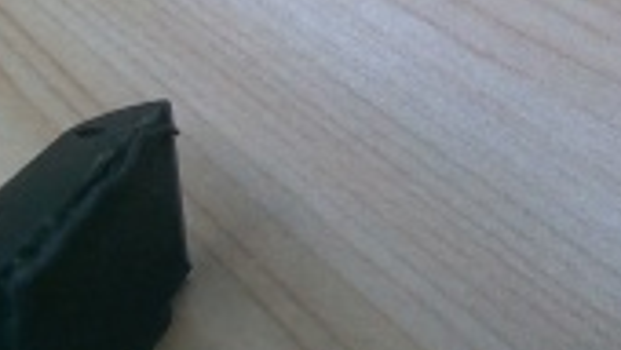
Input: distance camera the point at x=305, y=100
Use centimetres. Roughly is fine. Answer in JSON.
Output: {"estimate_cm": 11}
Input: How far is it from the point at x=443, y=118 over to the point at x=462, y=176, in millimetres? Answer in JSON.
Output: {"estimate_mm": 9}
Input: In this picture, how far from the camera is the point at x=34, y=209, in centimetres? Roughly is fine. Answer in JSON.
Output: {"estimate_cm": 7}
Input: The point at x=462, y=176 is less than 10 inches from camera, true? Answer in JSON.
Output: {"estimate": true}
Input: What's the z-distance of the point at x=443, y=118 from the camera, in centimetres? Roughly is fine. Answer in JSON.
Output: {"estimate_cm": 11}
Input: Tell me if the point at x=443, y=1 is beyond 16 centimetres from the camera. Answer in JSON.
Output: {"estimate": false}
